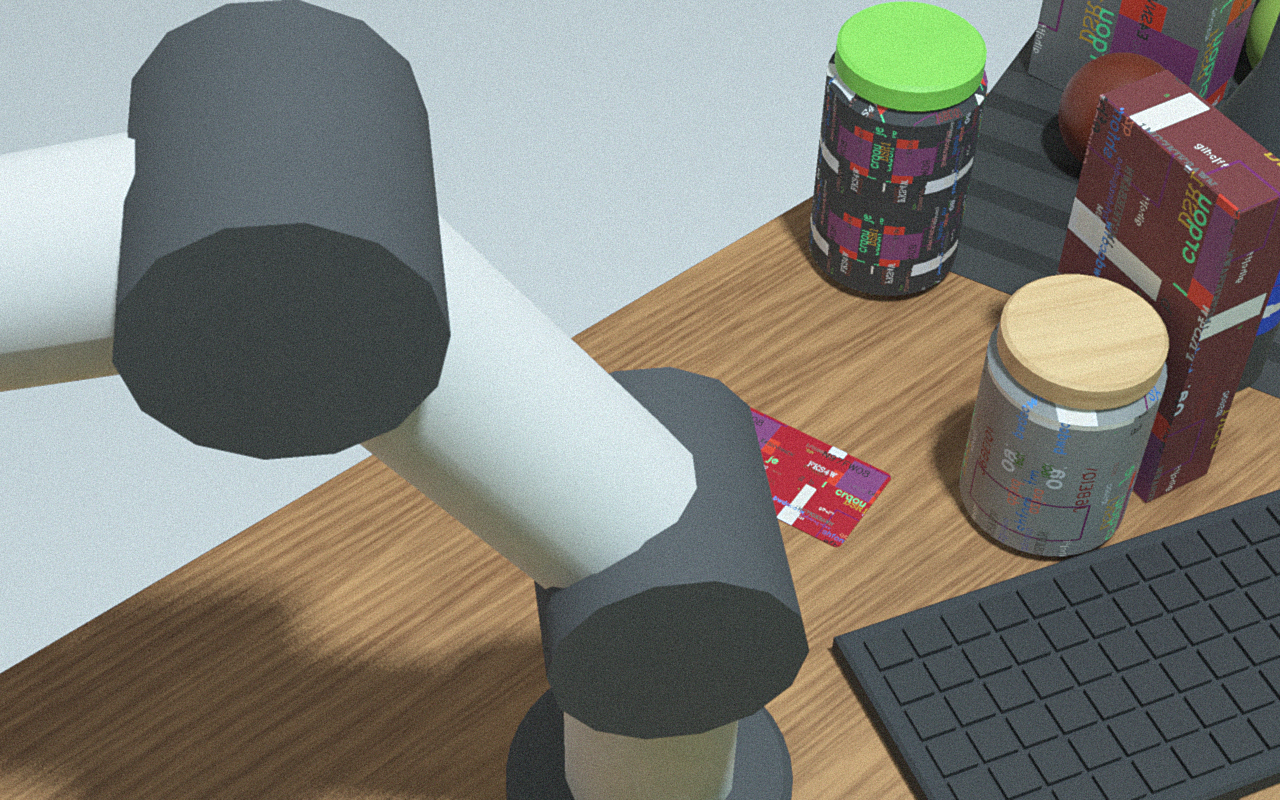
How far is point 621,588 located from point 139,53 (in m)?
2.015

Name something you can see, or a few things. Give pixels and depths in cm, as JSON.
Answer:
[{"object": "jar", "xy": [897, 147], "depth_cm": 92.3}]

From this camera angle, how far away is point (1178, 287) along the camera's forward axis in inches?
32.56

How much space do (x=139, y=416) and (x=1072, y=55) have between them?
121.9 cm

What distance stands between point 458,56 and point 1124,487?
1729 mm

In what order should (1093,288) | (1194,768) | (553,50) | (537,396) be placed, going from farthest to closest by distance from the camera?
(553,50), (1093,288), (1194,768), (537,396)

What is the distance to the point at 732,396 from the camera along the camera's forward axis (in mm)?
676

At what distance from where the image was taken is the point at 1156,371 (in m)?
0.811

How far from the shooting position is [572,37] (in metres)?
2.490

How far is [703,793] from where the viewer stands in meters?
0.728

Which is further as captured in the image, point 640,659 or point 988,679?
point 988,679

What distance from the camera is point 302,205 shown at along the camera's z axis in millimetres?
476

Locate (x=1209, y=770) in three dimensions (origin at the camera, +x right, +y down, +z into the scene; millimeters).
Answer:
(234, 153, 788)

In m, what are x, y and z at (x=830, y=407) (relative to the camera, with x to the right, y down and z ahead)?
(0.094, 0.004, 0.947)

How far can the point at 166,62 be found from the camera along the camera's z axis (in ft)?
1.733

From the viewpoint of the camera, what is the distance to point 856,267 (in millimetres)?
985

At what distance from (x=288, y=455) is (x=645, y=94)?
192.3 cm

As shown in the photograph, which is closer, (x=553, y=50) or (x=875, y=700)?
(x=875, y=700)
